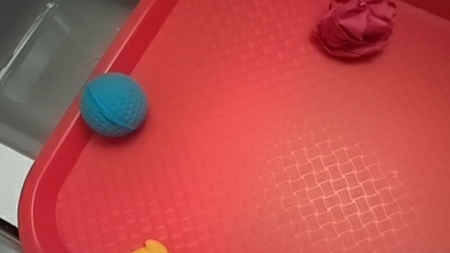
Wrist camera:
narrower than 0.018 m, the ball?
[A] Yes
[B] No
[B]
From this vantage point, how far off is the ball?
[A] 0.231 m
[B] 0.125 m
[A]
